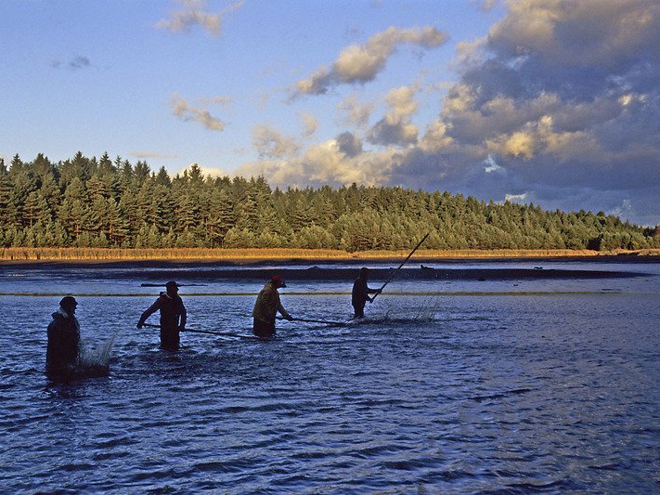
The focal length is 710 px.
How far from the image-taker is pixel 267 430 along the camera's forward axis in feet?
38.3

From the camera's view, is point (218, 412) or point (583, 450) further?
point (218, 412)

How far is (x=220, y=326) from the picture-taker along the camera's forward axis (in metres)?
28.0

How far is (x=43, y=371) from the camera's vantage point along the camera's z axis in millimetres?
16817

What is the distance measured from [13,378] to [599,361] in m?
14.7

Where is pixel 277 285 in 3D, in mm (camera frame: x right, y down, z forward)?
(-1604, 1155, 21563)

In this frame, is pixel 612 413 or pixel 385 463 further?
pixel 612 413

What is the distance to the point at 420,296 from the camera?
48339mm

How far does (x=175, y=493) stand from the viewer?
8701 mm

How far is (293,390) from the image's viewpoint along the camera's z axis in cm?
1497

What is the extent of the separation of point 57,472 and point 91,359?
7.11 metres

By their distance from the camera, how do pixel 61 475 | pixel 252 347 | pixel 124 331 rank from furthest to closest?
pixel 124 331 > pixel 252 347 > pixel 61 475

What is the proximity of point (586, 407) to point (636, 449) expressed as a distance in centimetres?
275

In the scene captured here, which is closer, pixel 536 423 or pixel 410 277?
pixel 536 423

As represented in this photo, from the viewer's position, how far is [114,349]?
20.6 m

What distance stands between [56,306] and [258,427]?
2821 centimetres

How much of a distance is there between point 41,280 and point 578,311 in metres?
47.2

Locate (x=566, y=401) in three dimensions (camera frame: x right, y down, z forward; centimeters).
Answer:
(459, 299, 1394)

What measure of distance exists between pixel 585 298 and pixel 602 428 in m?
35.7

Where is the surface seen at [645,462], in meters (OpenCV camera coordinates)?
(4.42, 3.01, 10.10)

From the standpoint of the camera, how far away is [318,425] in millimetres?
11928

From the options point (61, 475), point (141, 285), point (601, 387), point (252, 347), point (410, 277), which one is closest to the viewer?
point (61, 475)

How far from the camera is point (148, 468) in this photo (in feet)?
31.5
